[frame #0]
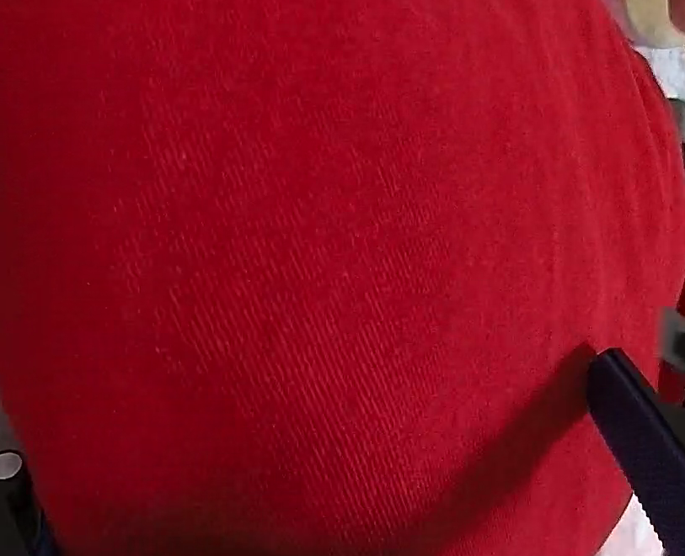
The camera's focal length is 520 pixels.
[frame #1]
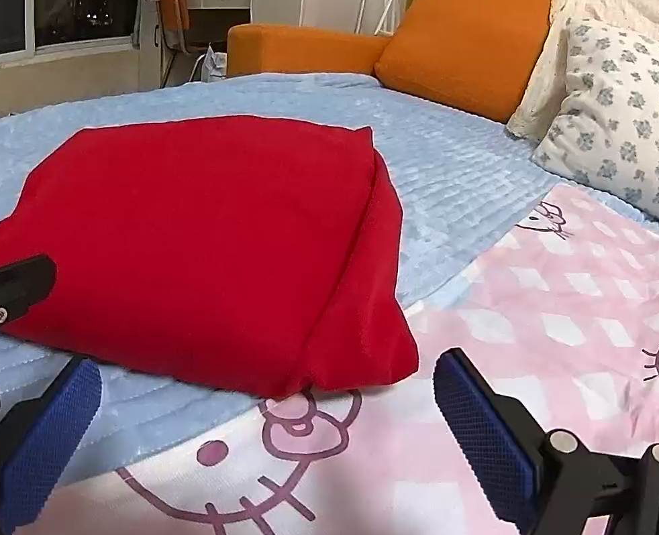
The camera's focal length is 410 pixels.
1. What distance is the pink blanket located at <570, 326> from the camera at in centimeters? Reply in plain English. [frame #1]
Its depth is about 29.1 cm.
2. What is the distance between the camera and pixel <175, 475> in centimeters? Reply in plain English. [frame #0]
Around 7.0 cm.
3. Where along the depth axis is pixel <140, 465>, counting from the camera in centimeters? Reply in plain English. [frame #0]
Maybe 7.0 cm.
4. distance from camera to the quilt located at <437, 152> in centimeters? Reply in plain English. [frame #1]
It's about 60.7 cm away.
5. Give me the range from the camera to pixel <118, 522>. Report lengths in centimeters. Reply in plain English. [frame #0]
Pixel <118, 522> sits about 7.0 cm away.
